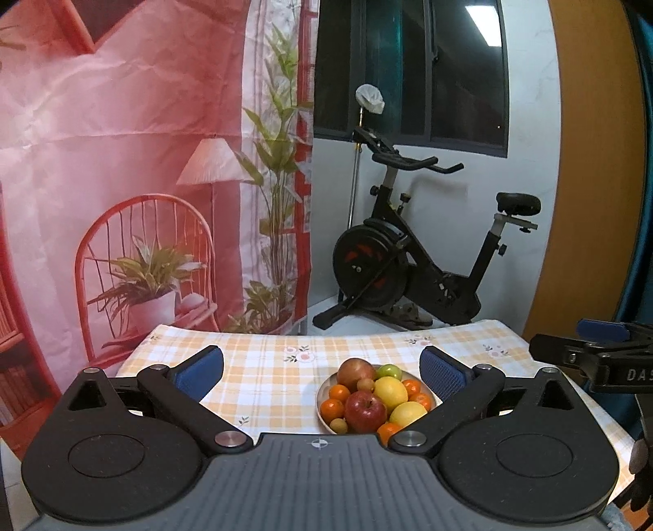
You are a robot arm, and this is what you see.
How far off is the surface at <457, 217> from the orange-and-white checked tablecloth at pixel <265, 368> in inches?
They're about 52.7 inches apart.
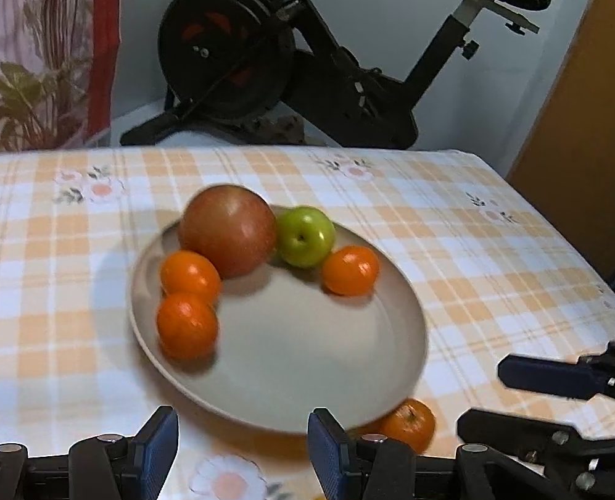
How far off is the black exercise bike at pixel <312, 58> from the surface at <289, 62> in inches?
They're about 2.7 inches apart.
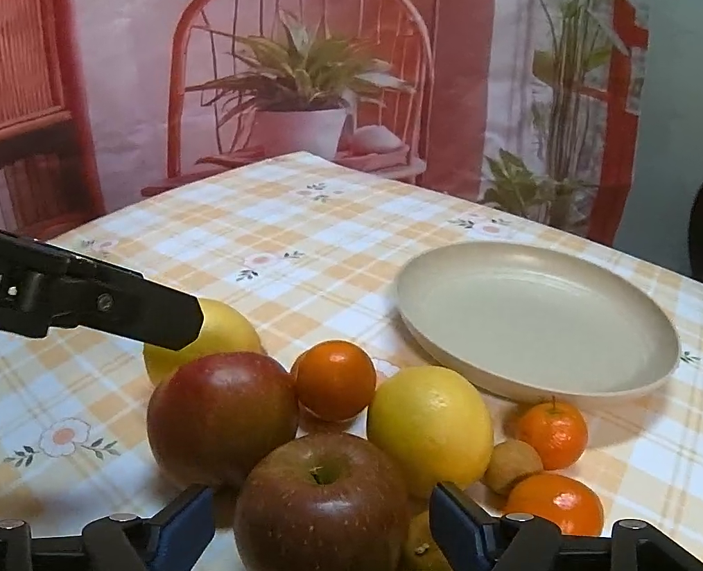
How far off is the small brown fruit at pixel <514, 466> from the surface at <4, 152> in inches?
They're about 30.6 inches apart.
